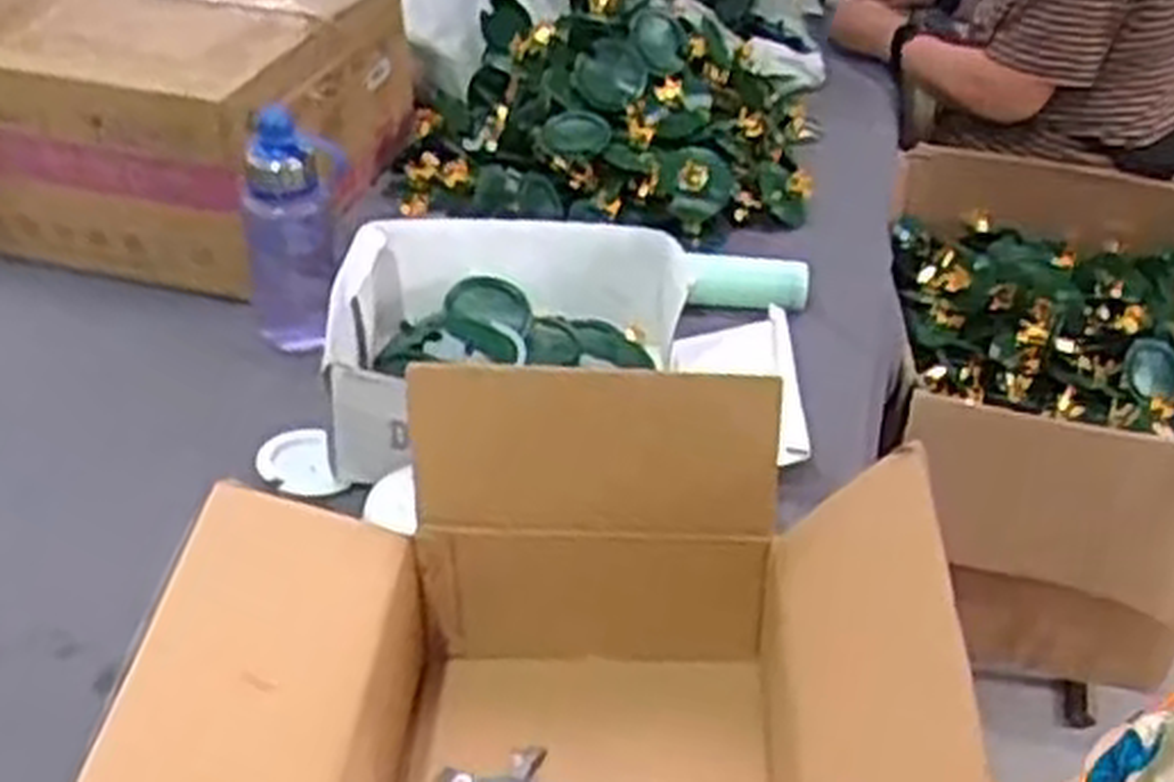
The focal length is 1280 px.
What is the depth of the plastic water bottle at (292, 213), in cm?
110.6
